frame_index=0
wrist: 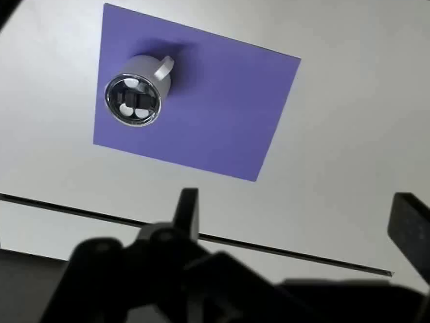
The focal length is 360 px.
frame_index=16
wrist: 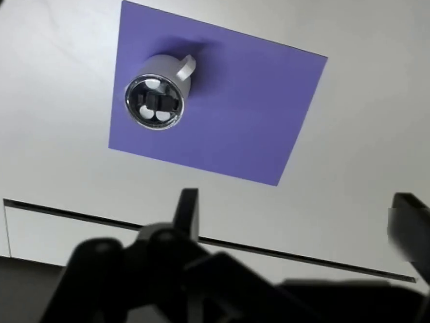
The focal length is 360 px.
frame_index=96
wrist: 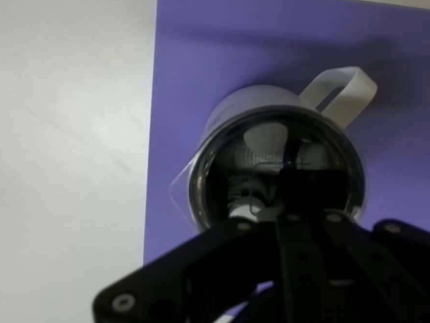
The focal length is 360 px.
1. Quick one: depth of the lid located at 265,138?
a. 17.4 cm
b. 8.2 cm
a
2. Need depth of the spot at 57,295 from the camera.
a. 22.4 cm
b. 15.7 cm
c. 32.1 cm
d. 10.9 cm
c
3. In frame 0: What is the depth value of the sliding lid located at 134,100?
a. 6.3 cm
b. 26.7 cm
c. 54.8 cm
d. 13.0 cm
c
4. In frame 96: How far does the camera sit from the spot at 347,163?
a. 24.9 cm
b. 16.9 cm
b
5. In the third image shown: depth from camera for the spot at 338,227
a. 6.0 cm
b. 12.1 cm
b
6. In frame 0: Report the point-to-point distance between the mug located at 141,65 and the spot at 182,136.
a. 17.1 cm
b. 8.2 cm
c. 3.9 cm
a
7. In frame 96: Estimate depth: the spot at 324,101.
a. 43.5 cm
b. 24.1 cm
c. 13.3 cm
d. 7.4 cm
b
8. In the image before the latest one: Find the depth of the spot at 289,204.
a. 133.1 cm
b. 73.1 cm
b
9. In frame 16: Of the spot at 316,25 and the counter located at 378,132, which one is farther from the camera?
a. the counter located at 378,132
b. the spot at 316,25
a
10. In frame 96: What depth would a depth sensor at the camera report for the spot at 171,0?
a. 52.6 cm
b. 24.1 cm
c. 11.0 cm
b
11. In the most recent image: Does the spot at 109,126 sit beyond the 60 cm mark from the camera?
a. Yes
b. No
b
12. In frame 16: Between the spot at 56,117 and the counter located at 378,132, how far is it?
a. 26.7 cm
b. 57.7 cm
b
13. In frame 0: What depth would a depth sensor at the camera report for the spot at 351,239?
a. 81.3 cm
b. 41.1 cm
a
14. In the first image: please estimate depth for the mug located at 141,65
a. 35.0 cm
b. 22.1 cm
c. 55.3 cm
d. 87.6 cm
c
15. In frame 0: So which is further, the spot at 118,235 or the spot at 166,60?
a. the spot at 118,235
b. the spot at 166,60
a
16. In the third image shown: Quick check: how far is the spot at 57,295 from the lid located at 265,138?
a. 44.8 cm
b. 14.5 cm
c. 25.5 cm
c
